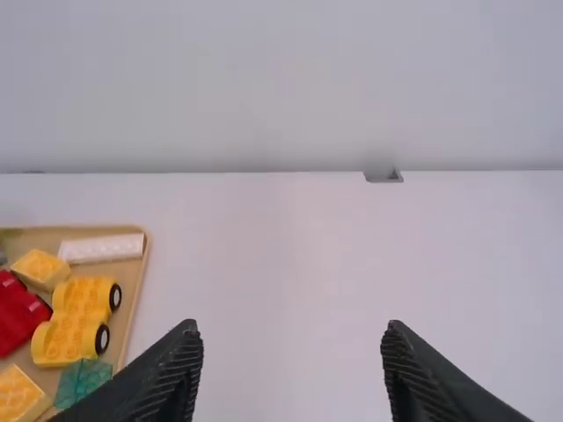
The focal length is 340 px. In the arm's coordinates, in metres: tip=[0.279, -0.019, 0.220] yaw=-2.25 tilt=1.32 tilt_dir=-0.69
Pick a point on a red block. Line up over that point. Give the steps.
Red block: pixel (20, 310)
Going straight down, the gripper lands: below the picture
Error right in the picture ≈ -0.258 m
Error up in the picture ≈ 0.145 m
Picture right, in the arm's axes = (cos(yaw), sin(yaw)) = (cos(-2.25), sin(-2.25)) = (-0.628, -0.778)
Picture up, in the arm's axes = (-sin(yaw), cos(yaw)) = (0.778, -0.628)
Move = error right · picture right + error up · picture up = -0.258 · (-0.628, -0.778) + 0.145 · (0.778, -0.628) = (0.275, 0.110) m
New position = tip + move = (0.279, -0.019) + (0.275, 0.110) = (0.554, 0.091) m
Length of the move = √(0.275² + 0.110²) = 0.296 m
Lined up before moving (within 0.02 m)? 0.296 ≥ 0.02, so no
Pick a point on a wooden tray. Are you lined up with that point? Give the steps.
Wooden tray: pixel (130, 282)
Going straight down, the gripper lands: below the picture
Error right in the picture ≈ -0.173 m
Error up in the picture ≈ 0.202 m
Picture right, in the arm's axes = (cos(yaw), sin(yaw)) = (cos(-2.25), sin(-2.25)) = (-0.628, -0.778)
Picture up, in the arm's axes = (-sin(yaw), cos(yaw)) = (0.778, -0.628)
Move = error right · picture right + error up · picture up = -0.173 · (-0.628, -0.778) + 0.202 · (0.778, -0.628) = (0.266, 0.008) m
New position = tip + move = (0.279, -0.019) + (0.266, 0.008) = (0.545, -0.011) m
Length of the move = √(0.266² + 0.008²) = 0.266 m
Lined up (within 0.02 m)? 0.266 ≥ 0.02, so no
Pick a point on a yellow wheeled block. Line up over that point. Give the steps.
Yellow wheeled block: pixel (84, 309)
Going straight down, the gripper lands: below the picture
Error right in the picture ≈ -0.197 m
Error up in the picture ≈ 0.150 m
Picture right, in the arm's axes = (cos(yaw), sin(yaw)) = (cos(-2.25), sin(-2.25)) = (-0.628, -0.778)
Picture up, in the arm's axes = (-sin(yaw), cos(yaw)) = (0.778, -0.628)
Move = error right · picture right + error up · picture up = -0.197 · (-0.628, -0.778) + 0.150 · (0.778, -0.628) = (0.240, 0.059) m
New position = tip + move = (0.279, -0.019) + (0.240, 0.059) = (0.519, 0.040) m
Length of the move = √(0.240² + 0.059²) = 0.247 m
Lined up before moving (within 0.02 m)? 0.247 ≥ 0.02, so no
